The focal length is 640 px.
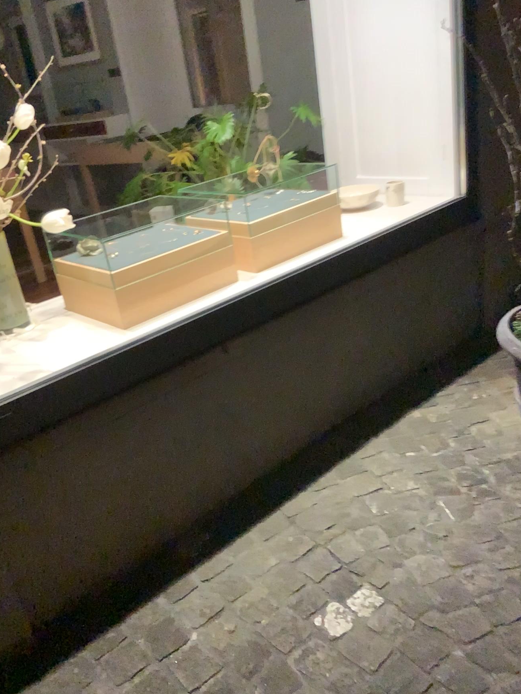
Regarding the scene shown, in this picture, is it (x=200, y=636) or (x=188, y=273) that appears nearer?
(x=200, y=636)

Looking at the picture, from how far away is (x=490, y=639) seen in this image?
62.7 inches

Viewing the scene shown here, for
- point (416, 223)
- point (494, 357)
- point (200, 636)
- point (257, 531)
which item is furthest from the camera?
point (494, 357)

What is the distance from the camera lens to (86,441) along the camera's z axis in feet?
5.62

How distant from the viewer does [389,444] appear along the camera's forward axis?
2.32 meters

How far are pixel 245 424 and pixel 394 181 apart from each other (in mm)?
1529

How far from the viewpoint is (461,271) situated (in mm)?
2848

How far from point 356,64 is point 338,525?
2113 millimetres

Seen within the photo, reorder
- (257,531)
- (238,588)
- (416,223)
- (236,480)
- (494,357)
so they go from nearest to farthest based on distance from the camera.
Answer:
(238,588), (257,531), (236,480), (416,223), (494,357)

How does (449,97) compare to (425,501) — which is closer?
(425,501)

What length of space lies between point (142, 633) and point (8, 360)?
2.69ft

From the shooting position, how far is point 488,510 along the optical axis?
1.97 metres

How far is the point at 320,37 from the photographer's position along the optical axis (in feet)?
9.92

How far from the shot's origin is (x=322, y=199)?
2.43 meters

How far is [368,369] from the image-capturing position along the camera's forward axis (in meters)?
2.54

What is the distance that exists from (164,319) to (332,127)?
167 centimetres

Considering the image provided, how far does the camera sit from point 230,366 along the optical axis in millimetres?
2020

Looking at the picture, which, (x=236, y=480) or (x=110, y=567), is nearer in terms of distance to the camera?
(x=110, y=567)

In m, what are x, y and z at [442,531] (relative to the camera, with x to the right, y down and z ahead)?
(0.54, 0.55, 1.92)

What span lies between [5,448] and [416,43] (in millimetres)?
2301

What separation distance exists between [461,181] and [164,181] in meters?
1.44

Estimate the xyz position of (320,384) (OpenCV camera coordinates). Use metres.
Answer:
(0.22, 0.14, 2.35)

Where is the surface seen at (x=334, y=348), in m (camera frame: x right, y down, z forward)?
(0.28, 0.01, 2.37)
